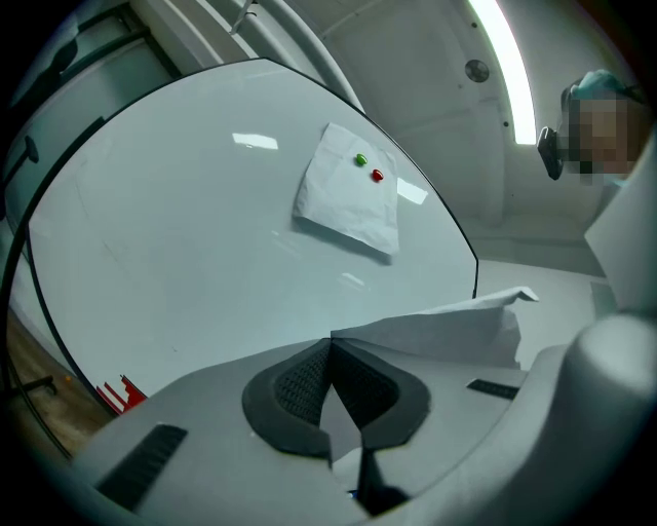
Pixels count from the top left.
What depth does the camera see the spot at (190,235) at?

The spot at (190,235) sits about 6.2 inches away.

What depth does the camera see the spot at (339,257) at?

The spot at (339,257) sits about 9.5 inches away.

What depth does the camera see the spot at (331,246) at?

The spot at (331,246) sits about 9.4 inches away.

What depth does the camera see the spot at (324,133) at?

The spot at (324,133) sits about 11.1 inches away.

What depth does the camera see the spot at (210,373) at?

The spot at (210,373) sits about 5.6 inches away.

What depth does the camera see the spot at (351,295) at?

The spot at (351,295) sits about 9.4 inches away.

